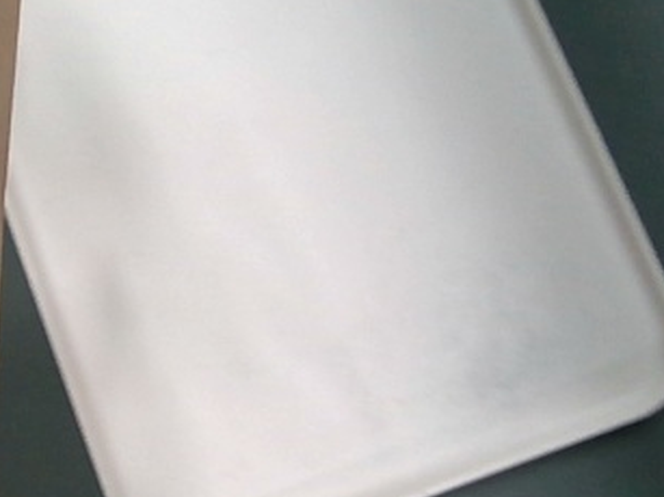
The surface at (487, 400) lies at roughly 15.7 inches from the camera.
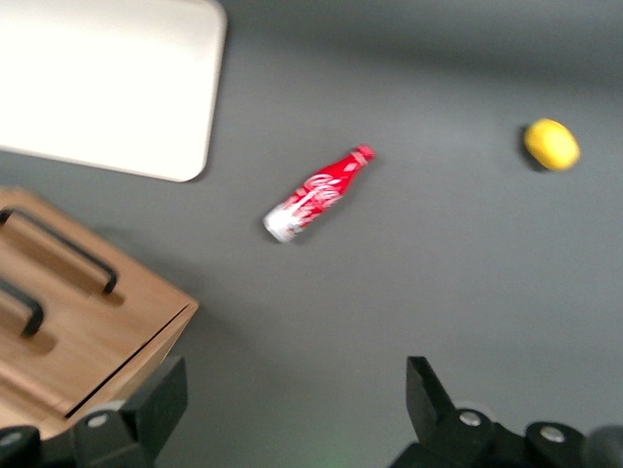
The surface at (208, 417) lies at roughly 26.3 inches from the camera.
